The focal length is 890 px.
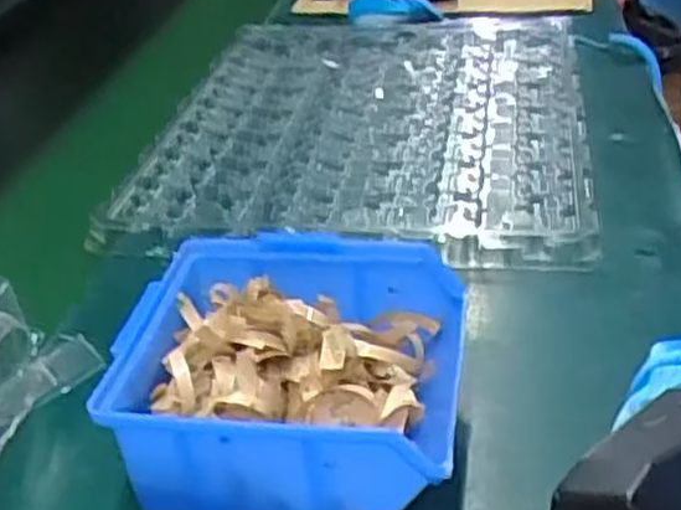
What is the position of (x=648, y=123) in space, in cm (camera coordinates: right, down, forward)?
(22.1, -9.4, 63.8)

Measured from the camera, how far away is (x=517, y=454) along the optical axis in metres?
0.378

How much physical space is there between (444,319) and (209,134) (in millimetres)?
300

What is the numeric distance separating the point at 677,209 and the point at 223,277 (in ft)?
0.938

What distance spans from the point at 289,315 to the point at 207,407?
0.175 ft

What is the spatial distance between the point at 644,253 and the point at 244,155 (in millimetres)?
272

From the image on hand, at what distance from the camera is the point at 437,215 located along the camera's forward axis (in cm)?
53.6

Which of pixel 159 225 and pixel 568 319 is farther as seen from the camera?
pixel 159 225

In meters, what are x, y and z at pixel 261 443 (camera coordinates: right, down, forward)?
(-0.028, 0.066, 0.314)

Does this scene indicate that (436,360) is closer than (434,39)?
Yes

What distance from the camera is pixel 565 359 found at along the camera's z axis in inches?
17.10

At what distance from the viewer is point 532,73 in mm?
728

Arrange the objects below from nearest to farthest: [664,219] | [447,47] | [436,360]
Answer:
[436,360], [664,219], [447,47]

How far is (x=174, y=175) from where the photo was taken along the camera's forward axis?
23.30 inches

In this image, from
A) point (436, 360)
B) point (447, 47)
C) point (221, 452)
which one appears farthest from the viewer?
point (447, 47)

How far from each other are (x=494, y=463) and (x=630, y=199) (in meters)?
0.238

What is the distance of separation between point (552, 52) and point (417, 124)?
175mm

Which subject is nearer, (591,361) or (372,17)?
(591,361)

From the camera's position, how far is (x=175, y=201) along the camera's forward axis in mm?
564

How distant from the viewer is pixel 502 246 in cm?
49.7

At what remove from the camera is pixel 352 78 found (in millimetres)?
713

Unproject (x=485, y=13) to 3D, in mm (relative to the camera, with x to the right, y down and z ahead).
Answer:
(138, -230, 857)

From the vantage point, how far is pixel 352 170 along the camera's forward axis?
60.1 centimetres
